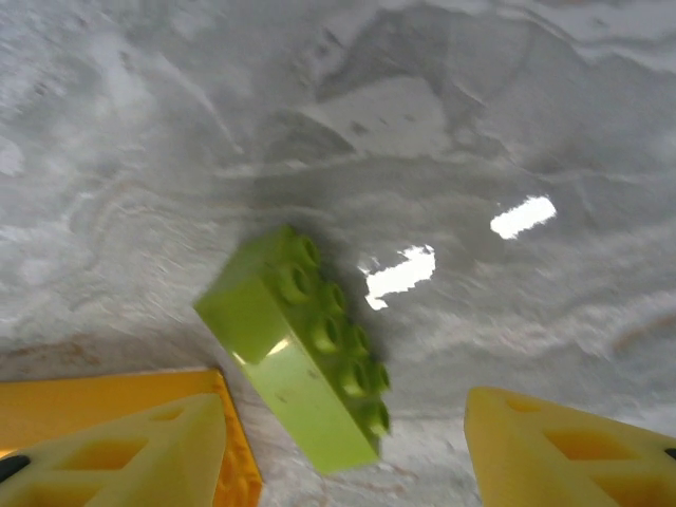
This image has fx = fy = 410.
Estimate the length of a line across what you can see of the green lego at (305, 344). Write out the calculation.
True span ~ 6.6 cm
Endpoints: (235, 252), (379, 441)
Span in pixels = sqrt((379 - 235)**2 + (441 - 252)**2) = 238 px
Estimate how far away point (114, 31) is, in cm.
10.0
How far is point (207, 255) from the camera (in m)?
0.125
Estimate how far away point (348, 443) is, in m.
0.110
